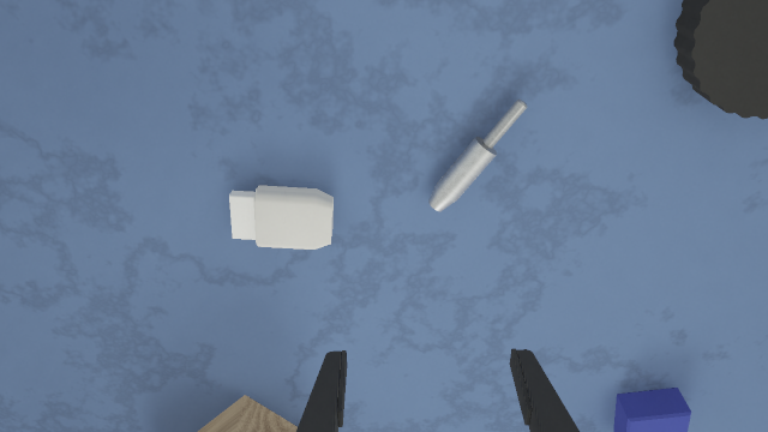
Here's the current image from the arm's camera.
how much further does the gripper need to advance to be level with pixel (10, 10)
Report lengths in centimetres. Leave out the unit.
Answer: 6.7
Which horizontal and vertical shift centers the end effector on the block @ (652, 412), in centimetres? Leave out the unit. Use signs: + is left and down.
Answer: (-10.3, 9.1)
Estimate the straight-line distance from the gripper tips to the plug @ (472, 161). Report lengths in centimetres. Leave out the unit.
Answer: 6.8
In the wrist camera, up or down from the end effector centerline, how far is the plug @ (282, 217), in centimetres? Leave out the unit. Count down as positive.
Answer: -0.5
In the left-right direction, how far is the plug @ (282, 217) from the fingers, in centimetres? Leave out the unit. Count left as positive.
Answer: 4.6
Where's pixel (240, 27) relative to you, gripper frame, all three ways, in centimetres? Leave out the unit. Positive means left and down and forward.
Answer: (5.4, -6.6, 6.8)
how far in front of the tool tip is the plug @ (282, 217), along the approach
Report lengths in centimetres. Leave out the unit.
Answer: 6.0
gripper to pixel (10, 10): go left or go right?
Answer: left
